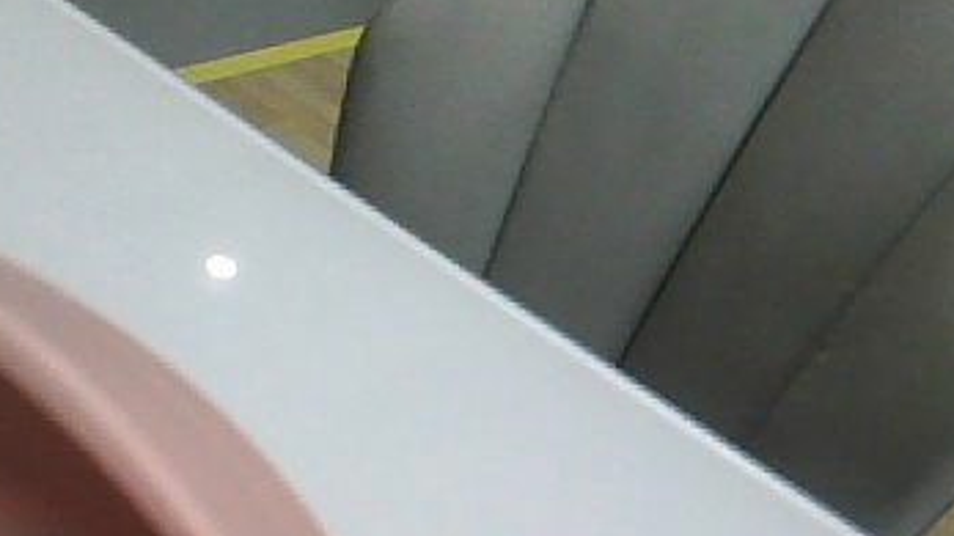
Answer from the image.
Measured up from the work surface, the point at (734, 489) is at 0.0 centimeters.
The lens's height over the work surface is 35.9 centimeters.
